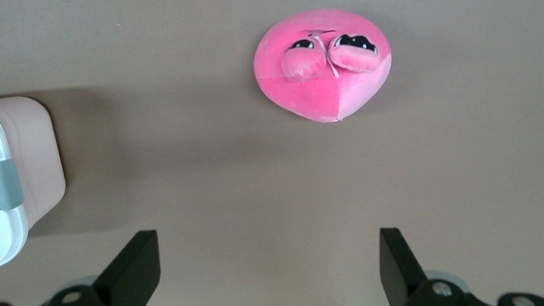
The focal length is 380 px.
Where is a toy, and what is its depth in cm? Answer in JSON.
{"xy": [323, 60], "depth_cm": 40.3}
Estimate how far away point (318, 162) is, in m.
0.616
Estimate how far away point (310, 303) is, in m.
0.670
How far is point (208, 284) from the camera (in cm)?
66.9
